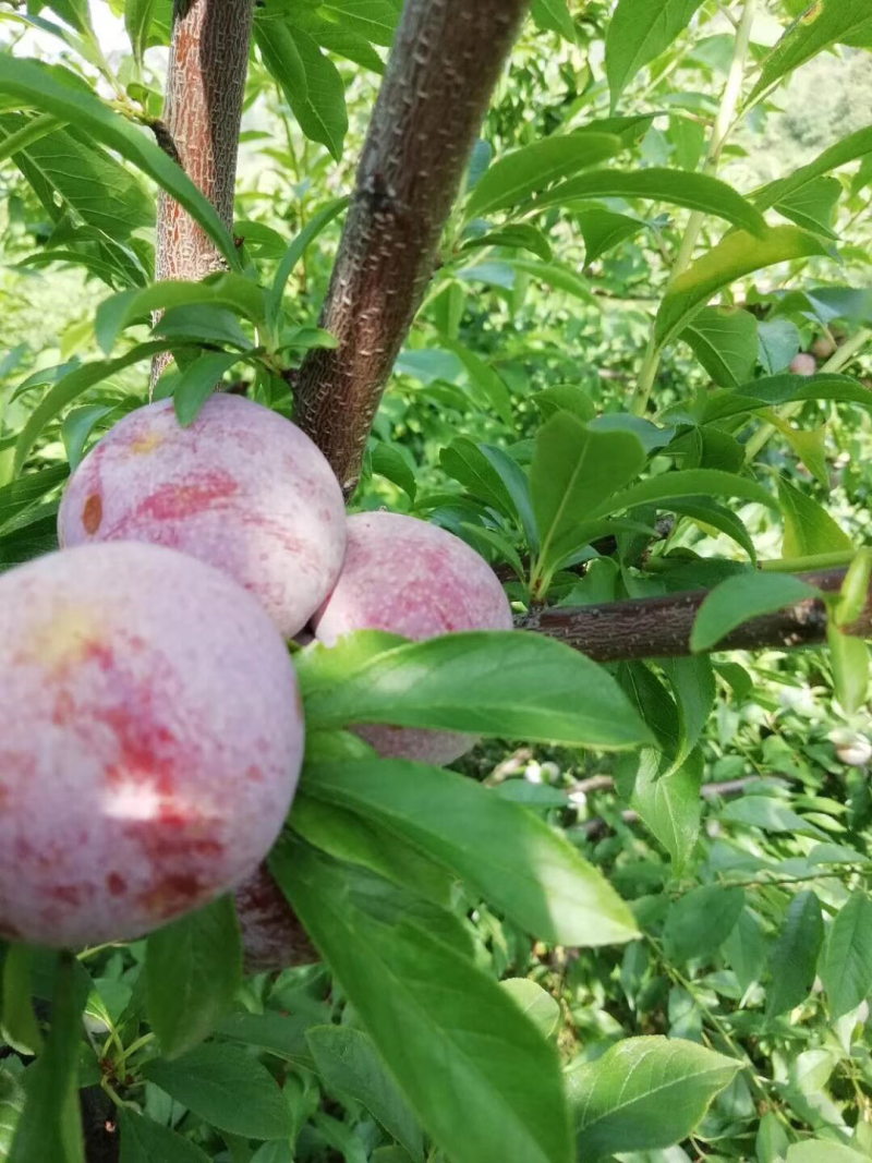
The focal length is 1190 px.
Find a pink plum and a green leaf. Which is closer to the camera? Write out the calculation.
Pink plum: at (219, 500), depth ≈ 21.8 cm
Green leaf: at (483, 692), depth ≈ 19.7 cm
Compare the depths: 19.7 < 21.8
Closer: green leaf
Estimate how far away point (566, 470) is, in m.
0.240
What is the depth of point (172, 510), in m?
0.217
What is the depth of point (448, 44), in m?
0.201
